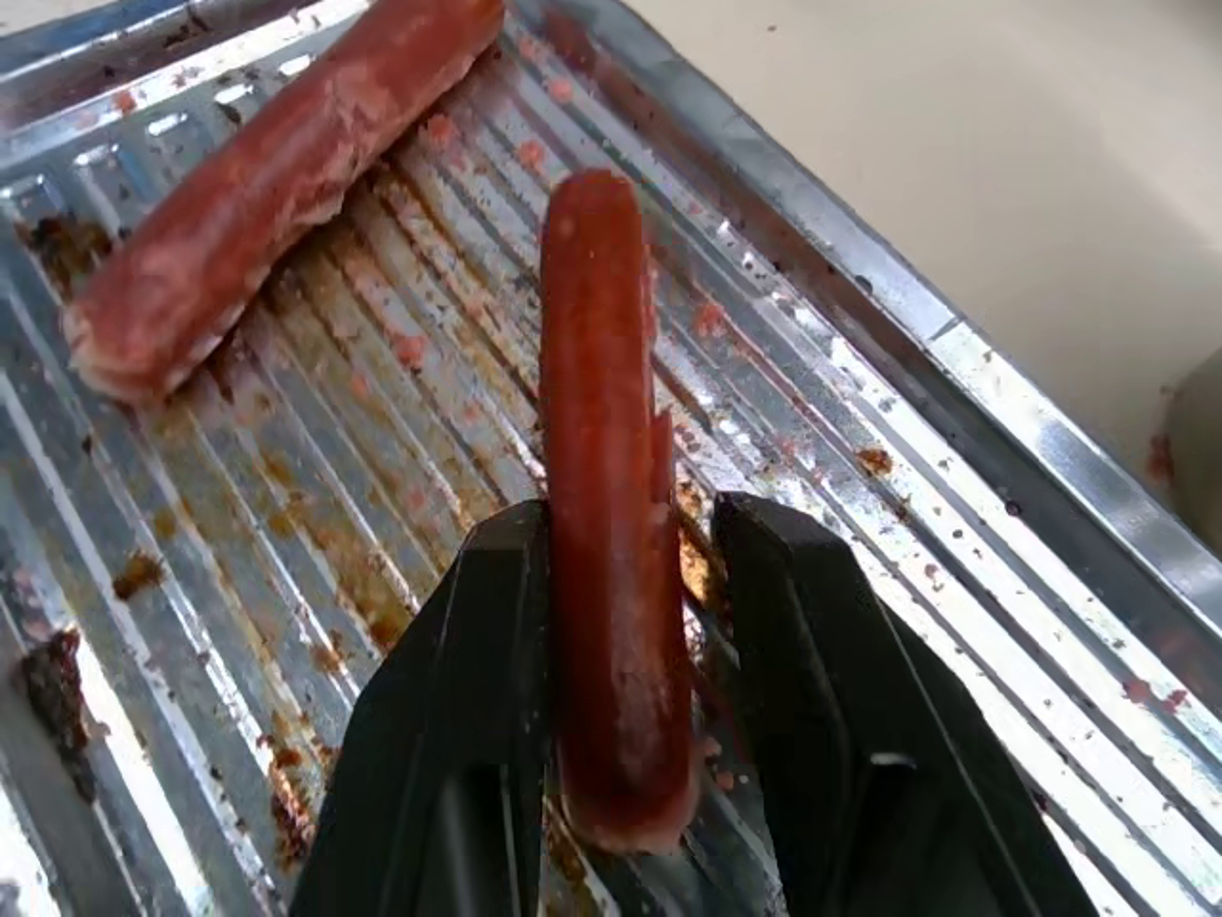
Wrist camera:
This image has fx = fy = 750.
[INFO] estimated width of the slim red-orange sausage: 1.5cm
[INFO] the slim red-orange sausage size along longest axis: 8.6cm
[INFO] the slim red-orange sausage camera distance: 8.7cm
